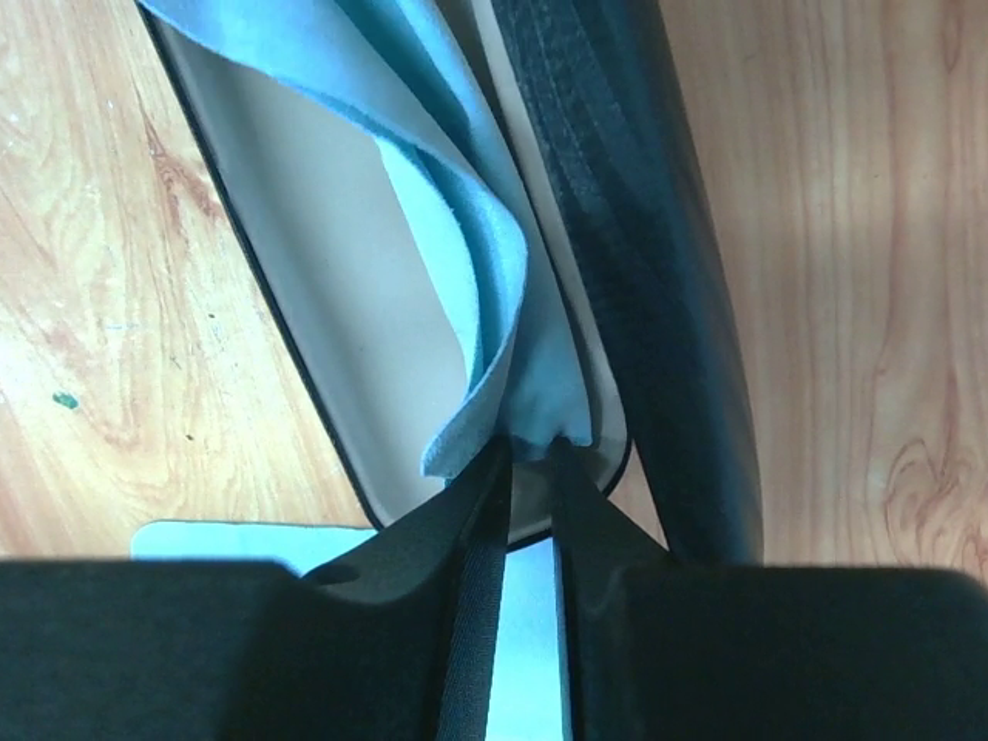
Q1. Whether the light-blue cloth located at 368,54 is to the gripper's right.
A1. no

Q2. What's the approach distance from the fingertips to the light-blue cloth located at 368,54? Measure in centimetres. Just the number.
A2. 3.0

